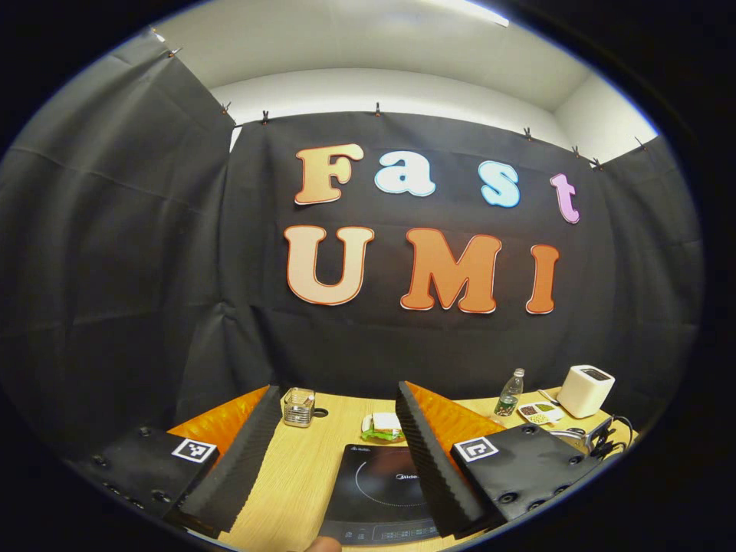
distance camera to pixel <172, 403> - 0.451 m
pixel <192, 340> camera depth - 0.586 m
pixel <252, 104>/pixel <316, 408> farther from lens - Pixel <252, 104>
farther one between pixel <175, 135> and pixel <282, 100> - Pixel <282, 100>
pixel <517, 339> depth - 0.780 m
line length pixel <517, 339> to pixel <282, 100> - 1.522 m
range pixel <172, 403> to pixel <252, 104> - 1.398 m
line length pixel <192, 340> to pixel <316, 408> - 0.450 m
